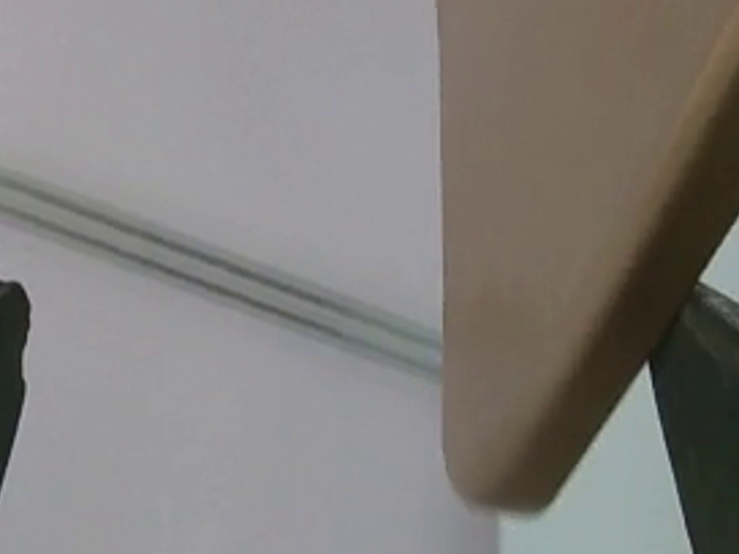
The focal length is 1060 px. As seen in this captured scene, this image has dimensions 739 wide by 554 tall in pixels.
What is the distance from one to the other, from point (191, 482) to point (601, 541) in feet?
0.980

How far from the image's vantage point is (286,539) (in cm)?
79.0

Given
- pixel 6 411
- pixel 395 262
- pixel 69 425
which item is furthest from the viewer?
pixel 395 262

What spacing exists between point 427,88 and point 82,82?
262mm

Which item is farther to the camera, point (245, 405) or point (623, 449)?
point (245, 405)

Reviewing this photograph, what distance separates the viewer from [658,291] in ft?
0.414

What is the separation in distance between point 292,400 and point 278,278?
10.9 centimetres

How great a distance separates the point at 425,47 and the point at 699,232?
0.645 meters

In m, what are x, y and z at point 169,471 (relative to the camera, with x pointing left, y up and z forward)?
(0.146, -0.140, 0.788)

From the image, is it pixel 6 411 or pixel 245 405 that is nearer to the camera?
pixel 6 411

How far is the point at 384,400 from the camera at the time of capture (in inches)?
36.05

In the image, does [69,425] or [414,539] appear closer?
[69,425]

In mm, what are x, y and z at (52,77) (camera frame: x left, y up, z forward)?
(242, 153, 793)

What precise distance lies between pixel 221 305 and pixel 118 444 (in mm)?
171

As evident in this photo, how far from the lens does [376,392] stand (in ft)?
3.014

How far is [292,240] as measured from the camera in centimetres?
88.8

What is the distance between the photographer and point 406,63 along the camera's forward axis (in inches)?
29.73

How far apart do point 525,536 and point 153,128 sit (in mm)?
408

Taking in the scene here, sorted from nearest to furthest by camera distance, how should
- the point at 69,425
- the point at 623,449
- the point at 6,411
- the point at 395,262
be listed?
the point at 6,411 → the point at 623,449 → the point at 69,425 → the point at 395,262

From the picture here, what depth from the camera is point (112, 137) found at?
2.710 feet

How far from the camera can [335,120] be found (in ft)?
2.611

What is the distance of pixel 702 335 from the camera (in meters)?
0.127

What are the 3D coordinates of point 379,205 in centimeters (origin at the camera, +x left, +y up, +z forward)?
(-0.7, 5.9, 85.2)
